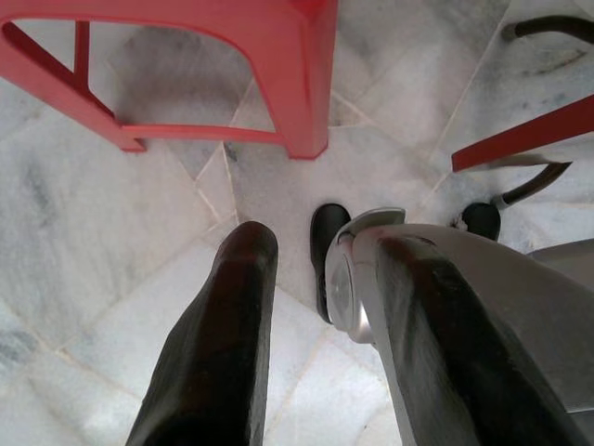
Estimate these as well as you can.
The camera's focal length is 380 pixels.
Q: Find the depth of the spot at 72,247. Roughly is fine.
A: 629 mm
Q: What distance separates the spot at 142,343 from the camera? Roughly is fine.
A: 642 mm
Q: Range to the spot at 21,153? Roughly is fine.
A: 613 mm
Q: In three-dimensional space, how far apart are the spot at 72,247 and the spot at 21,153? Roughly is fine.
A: 171 mm
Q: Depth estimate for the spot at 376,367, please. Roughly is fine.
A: 644 mm
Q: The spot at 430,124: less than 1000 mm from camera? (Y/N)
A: Y
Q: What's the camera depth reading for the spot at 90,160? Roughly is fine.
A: 613 mm
